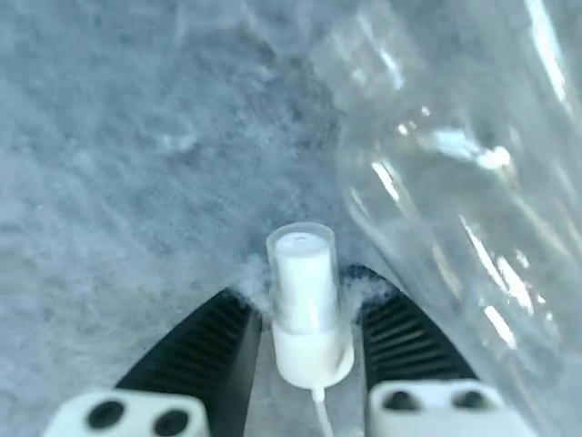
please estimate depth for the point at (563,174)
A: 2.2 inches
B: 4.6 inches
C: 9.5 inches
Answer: B
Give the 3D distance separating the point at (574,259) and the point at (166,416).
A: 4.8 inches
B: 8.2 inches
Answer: A
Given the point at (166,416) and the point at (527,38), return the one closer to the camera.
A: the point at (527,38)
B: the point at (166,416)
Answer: B
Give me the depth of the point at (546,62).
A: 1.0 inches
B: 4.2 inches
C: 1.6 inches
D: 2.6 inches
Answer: B
